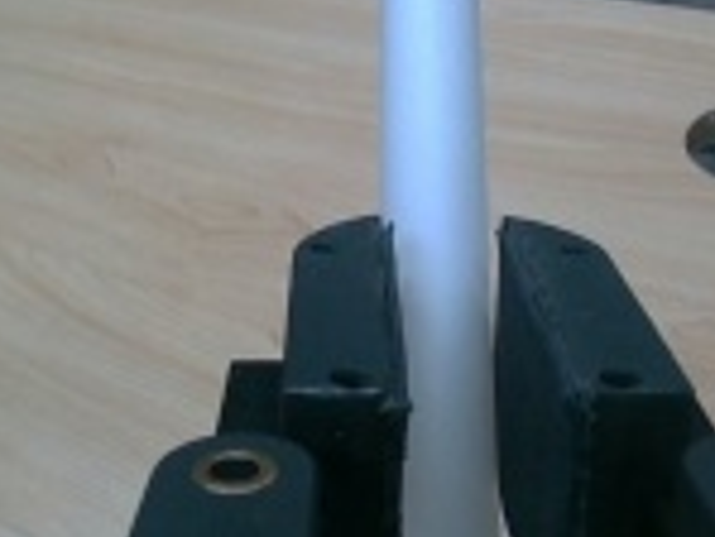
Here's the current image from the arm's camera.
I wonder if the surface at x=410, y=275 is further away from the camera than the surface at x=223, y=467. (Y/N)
Y
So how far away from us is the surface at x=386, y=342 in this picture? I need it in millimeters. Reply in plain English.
By my estimate, the surface at x=386, y=342 is 78 mm from the camera.
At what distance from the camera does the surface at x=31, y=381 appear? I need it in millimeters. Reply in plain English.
By my estimate, the surface at x=31, y=381 is 356 mm from the camera.
